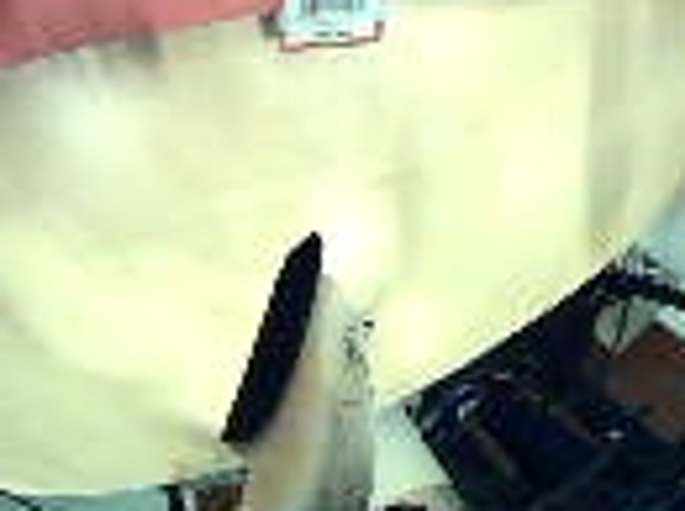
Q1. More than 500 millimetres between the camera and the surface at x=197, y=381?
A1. nope

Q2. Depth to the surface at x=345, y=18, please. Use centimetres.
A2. 12.2 centimetres

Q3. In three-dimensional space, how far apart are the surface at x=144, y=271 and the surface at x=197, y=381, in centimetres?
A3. 9.5 centimetres

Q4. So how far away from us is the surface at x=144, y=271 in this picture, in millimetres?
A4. 191 millimetres

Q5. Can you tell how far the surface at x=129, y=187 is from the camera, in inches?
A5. 6.3 inches

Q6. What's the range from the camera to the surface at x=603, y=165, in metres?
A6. 0.273 metres

